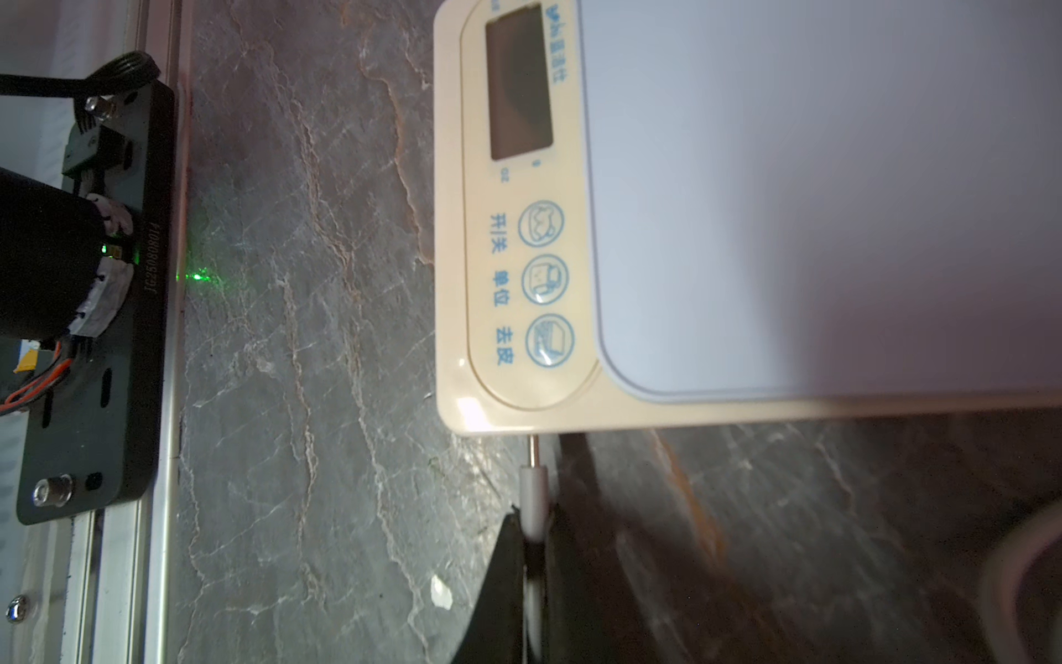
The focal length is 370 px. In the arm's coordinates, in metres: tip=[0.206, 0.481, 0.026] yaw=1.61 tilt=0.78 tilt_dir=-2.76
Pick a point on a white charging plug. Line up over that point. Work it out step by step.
White charging plug: at (534, 487)
Spot straight below the gripper: (537, 528)
Gap right in the picture ≈ 0.004 m
Gap up in the picture ≈ 0.012 m
Picture right, in the arm's axes = (cos(yaw), sin(yaw)) = (cos(1.61), sin(1.61)) = (-0.039, 0.999)
Picture up, in the arm's axes = (-sin(yaw), cos(yaw)) = (-0.999, -0.039)
Move = gap right × picture right + gap up × picture up = 0.004 × (-0.039, 0.999) + 0.012 × (-0.999, -0.039) = (-0.012, 0.004) m
New position = tip + move = (0.206, 0.481) + (-0.012, 0.004) = (0.194, 0.485) m
Length of the move = √((-0.012)² + 0.004²) = 0.013 m
Already lined up (within 0.02 m)? 0.013 < 0.02, so yes
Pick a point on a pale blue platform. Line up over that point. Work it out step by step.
Pale blue platform: at (804, 202)
Spot straight below the gripper: (537, 528)
Gap right in the picture ≈ 0.063 m
Gap up in the picture ≈ 0.065 m
Picture right, in the arm's axes = (cos(yaw), sin(yaw)) = (cos(1.61), sin(1.61)) = (-0.039, 0.999)
Picture up, in the arm's axes = (-sin(yaw), cos(yaw)) = (-0.999, -0.039)
Move = gap right × picture right + gap up × picture up = 0.063 × (-0.039, 0.999) + 0.065 × (-0.999, -0.039) = (-0.067, 0.060) m
New position = tip + move = (0.206, 0.481) + (-0.067, 0.060) = (0.139, 0.541) m
Length of the move = √((-0.067)² + 0.060²) = 0.090 m
Already lined up (within 0.02 m)? 0.090 ≥ 0.02, so no
